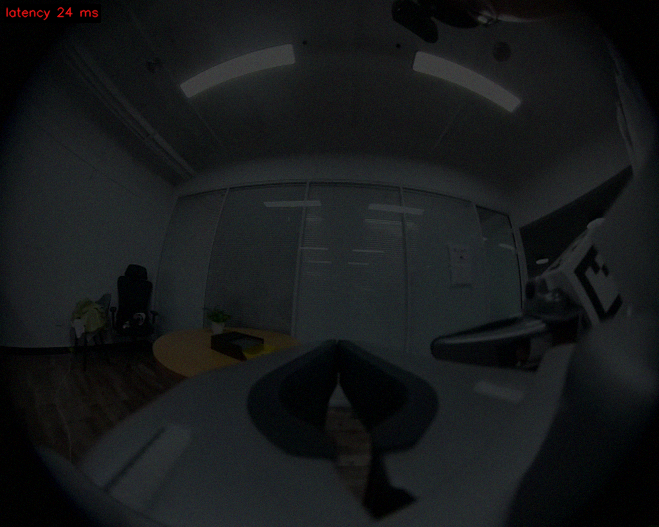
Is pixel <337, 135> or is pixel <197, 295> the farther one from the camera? Pixel <337, 135>.
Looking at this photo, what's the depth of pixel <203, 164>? About 6.4 ft.
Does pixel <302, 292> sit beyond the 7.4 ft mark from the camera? Nope.
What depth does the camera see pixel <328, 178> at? About 5.7 ft.
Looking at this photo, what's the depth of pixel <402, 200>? About 5.5 ft.
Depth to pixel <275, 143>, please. About 6.3 ft.
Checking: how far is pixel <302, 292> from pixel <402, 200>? About 5.1 ft.
